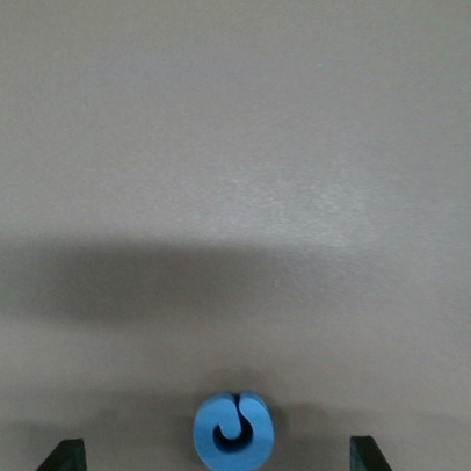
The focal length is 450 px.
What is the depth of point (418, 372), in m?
0.185
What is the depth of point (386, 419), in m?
0.186
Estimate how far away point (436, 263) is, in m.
0.182
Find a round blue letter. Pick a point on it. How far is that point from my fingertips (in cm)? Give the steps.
Where the fingertips would meet: at (219, 443), depth ≈ 16.4 cm
Round blue letter: at (233, 434), depth ≈ 17.5 cm
Ahead = object depth - fingertip depth = 17.5 - 16.4 = 1.1 cm
Right of the fingertips ≈ 0.5 cm
Down from the fingertips ≈ 0.1 cm
Total distance = √(ahead² + right² + down²) = √(1.1² + 0.5² + 0.1²) = 1.2 cm
